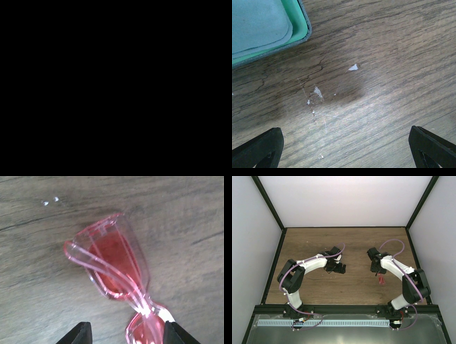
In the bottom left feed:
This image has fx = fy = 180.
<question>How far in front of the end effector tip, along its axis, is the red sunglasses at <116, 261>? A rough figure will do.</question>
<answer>6 cm ahead.</answer>
